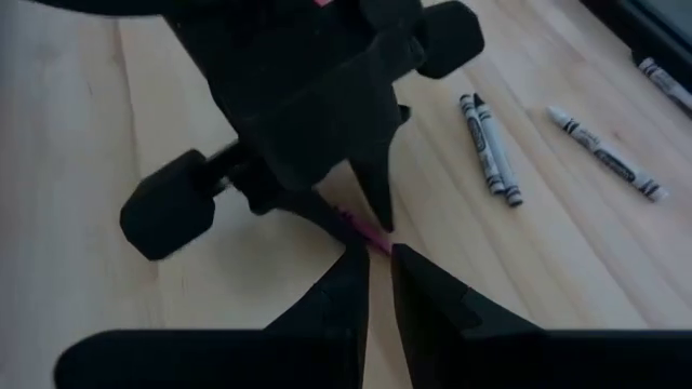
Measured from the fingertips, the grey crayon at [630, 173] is 208 millimetres away.
